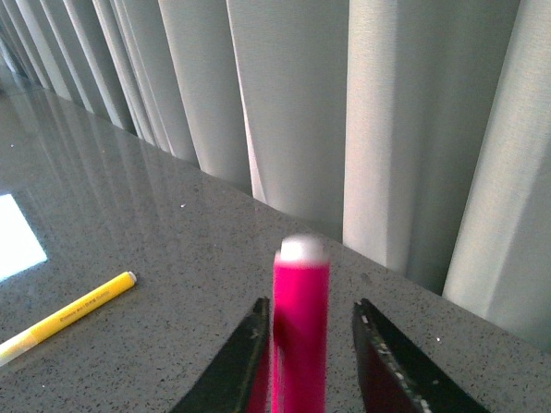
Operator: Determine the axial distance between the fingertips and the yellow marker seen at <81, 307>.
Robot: Around 17.9cm forward.
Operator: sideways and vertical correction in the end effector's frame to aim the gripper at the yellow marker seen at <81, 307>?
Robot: Aligning the claw with the yellow marker seen at <81, 307> in the gripper's own frame takes 18.7cm to the left and 16.5cm down.
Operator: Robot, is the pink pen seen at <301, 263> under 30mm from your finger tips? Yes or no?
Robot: Yes
